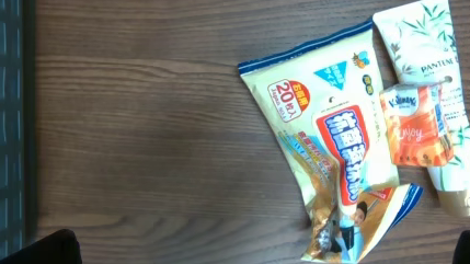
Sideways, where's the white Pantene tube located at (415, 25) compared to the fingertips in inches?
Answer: 6.0in to the right
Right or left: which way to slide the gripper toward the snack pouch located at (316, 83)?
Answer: right
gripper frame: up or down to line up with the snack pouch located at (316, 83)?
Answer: down
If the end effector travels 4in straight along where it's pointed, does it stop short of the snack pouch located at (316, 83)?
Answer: yes
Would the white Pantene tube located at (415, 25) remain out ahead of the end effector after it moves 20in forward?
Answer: no
